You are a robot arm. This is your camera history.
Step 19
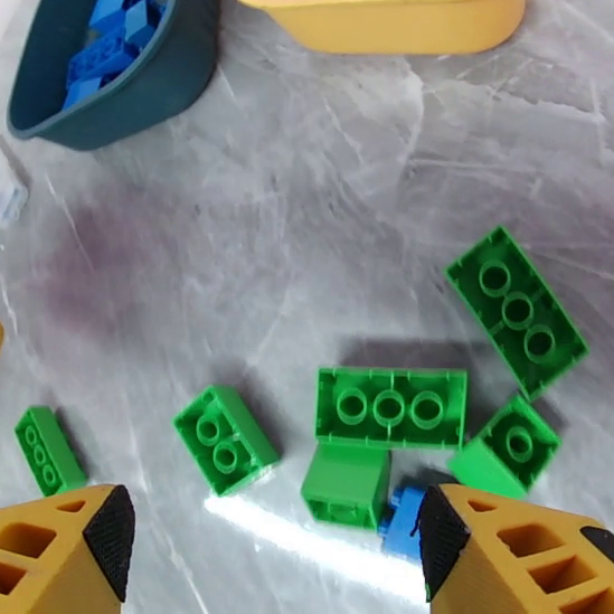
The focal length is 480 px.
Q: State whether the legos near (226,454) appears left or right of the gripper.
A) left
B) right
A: A
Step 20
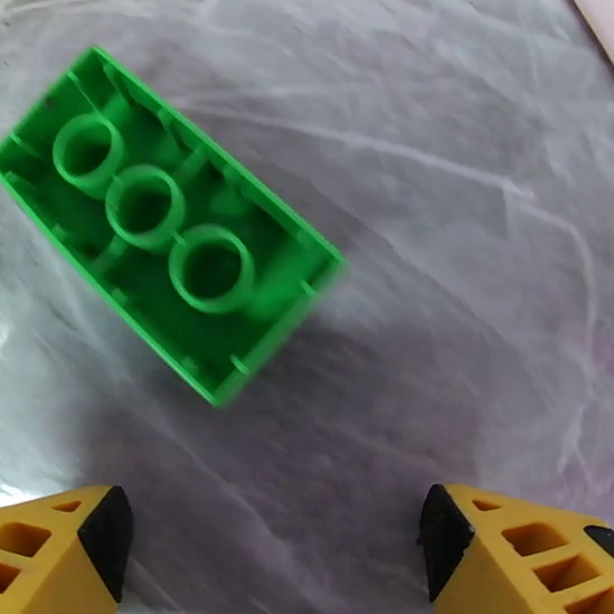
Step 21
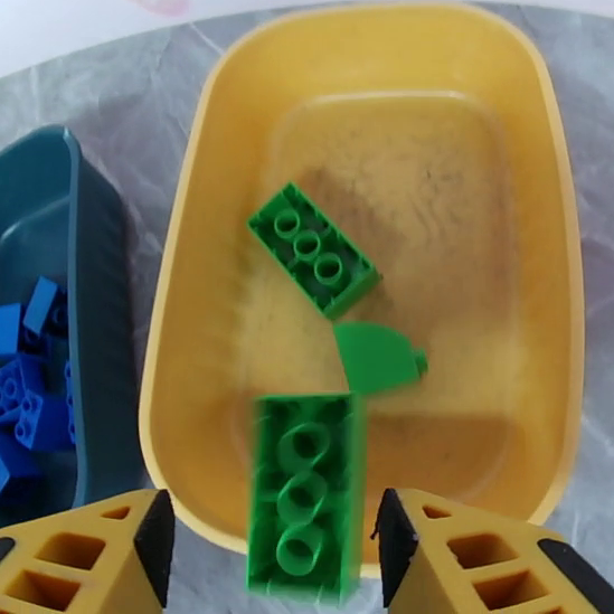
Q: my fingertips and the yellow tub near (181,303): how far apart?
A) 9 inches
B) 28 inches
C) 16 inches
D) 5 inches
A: D
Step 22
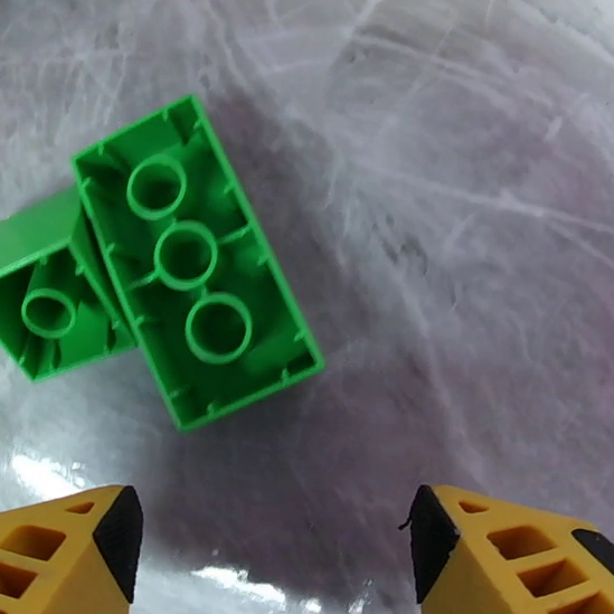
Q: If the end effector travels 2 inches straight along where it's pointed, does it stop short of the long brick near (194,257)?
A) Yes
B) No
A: B
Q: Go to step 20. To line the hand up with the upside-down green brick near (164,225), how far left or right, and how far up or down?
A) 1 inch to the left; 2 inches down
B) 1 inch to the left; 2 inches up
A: B
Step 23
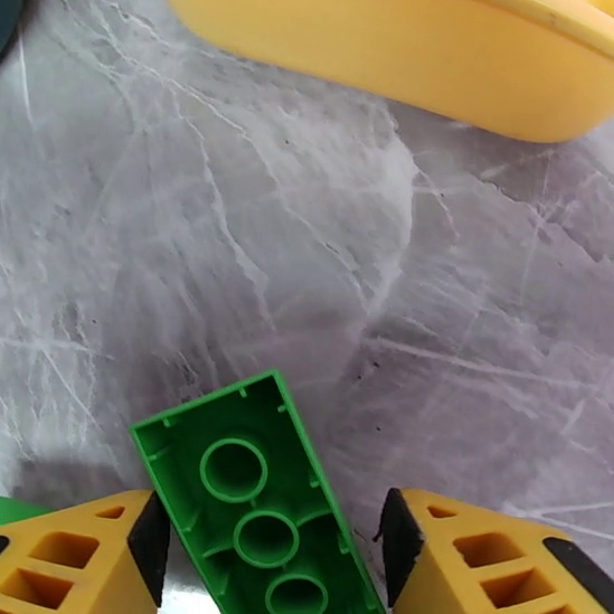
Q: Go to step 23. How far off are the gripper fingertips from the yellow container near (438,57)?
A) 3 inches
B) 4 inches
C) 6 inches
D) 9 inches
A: B
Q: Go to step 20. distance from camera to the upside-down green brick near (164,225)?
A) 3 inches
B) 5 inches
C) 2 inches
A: A
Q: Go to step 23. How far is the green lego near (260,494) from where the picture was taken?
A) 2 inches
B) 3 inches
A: B
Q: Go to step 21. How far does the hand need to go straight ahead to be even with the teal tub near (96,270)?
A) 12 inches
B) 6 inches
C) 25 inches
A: B
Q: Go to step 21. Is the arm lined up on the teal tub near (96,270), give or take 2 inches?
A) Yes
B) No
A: B
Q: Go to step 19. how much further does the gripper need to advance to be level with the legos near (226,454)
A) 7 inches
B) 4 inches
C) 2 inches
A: B
